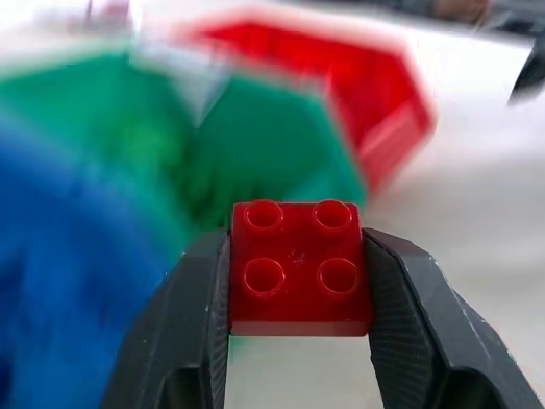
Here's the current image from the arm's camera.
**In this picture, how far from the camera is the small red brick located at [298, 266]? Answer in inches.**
3.8 in

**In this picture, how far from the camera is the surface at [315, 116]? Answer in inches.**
8.3 in

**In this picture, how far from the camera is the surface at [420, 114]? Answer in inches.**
11.7 in

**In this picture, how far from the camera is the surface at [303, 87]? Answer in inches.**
8.6 in

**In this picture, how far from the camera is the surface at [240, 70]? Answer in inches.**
9.2 in

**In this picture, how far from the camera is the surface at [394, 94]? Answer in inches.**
12.0 in

